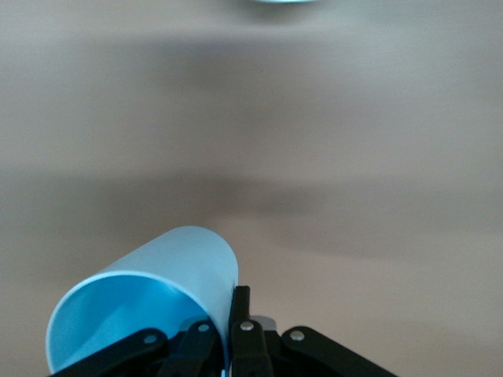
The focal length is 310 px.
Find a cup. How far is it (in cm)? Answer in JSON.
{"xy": [181, 278], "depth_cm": 12.1}
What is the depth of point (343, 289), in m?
0.296
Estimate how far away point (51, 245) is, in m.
0.321
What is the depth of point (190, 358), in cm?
9.1
